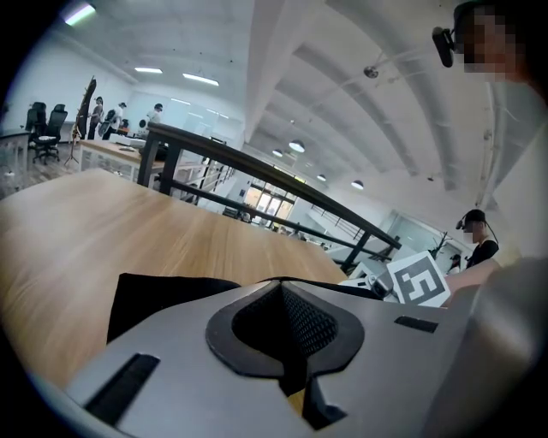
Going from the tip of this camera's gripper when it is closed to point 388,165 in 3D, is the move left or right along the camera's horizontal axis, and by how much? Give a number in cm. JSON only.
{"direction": "right", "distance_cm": 446.8}

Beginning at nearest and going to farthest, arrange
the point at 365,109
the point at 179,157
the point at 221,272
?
the point at 221,272, the point at 179,157, the point at 365,109

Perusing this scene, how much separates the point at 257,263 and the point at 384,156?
579.1 centimetres

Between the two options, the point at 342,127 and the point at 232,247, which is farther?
the point at 342,127

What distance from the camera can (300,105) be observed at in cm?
348.8

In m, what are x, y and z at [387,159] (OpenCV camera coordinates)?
(4.186, -2.193, 3.802)

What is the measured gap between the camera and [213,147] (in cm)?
47.0

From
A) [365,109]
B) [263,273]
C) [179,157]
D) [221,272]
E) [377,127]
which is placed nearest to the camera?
[221,272]

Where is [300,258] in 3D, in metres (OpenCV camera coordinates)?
(0.090, 0.158, 0.472)

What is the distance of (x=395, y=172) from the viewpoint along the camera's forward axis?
4297mm

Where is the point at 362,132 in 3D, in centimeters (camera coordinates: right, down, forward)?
(278.0, -277.4, 332.0)

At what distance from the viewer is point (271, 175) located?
1.887 feet

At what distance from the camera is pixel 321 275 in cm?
41.9

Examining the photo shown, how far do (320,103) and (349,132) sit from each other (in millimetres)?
1453

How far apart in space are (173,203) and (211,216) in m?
0.151

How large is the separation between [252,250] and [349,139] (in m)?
5.476

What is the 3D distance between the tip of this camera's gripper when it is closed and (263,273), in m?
0.227

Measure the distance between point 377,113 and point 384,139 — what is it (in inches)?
41.44

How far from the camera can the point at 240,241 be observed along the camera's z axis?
39.4cm

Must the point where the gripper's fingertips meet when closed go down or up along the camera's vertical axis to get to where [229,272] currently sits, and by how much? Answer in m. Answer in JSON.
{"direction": "down", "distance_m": 0.070}

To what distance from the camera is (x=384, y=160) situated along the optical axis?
3.946m

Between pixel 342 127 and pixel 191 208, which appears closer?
pixel 191 208

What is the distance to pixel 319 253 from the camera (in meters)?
0.602

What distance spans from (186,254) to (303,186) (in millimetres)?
572

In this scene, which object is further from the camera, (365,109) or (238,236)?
(365,109)

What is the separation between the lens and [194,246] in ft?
0.917

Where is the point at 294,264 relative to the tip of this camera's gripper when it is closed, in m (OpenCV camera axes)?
(0.051, 0.106, 0.306)
